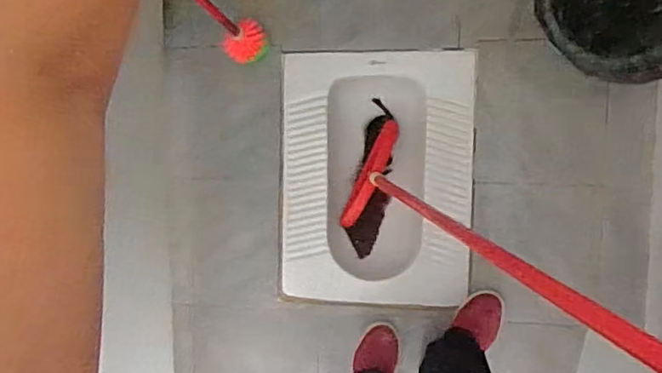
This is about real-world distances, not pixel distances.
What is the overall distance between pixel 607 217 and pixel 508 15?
19.16 inches

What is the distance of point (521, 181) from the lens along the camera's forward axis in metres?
1.29

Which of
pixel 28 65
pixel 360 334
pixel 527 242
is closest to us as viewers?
pixel 28 65

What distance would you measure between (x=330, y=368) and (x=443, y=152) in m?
0.60

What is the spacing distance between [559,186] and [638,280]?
25.4cm

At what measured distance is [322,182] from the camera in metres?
1.39

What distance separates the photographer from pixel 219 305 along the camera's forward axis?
1426 mm

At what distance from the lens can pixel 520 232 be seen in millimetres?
1282

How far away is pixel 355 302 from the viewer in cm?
142.2

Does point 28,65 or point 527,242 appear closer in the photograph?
point 28,65

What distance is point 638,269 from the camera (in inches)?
48.44

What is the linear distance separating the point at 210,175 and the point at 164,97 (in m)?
0.22

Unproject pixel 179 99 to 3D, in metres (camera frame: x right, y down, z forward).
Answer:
(-0.336, -0.193, 1.274)

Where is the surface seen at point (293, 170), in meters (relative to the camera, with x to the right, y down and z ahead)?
(-0.091, -0.038, 1.384)

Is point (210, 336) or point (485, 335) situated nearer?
point (485, 335)

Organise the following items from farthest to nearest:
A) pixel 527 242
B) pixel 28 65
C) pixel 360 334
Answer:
pixel 360 334, pixel 527 242, pixel 28 65

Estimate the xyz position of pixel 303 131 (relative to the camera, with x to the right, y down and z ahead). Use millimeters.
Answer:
(-66, -131, 1370)

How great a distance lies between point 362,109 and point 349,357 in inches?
24.80

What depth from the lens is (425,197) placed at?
1345 mm

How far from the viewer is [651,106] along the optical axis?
121.7cm

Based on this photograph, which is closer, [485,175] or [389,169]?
[485,175]

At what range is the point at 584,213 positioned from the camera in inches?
49.34

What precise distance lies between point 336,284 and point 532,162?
1.788 feet
